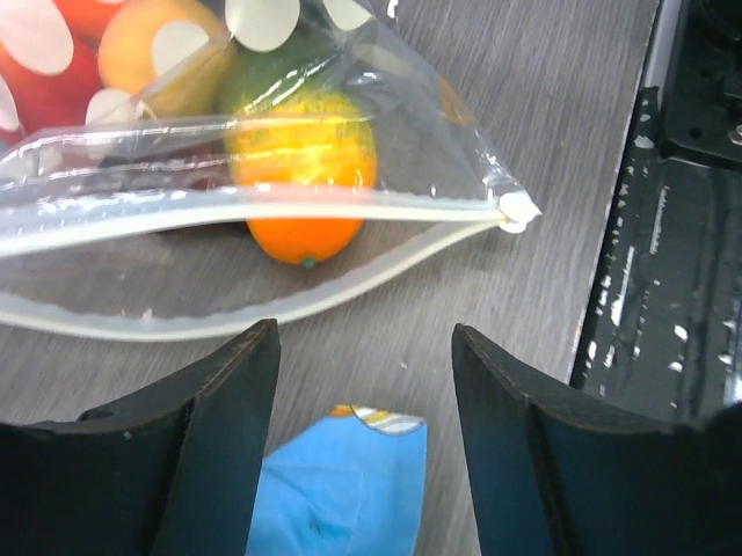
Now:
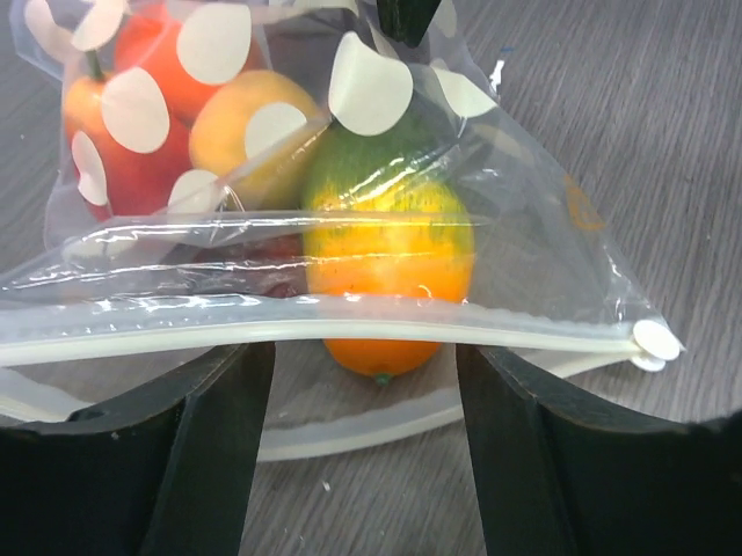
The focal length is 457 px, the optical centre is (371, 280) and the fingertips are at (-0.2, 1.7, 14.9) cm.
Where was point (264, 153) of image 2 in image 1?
[173, 70]
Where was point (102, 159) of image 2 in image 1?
[7, 82]
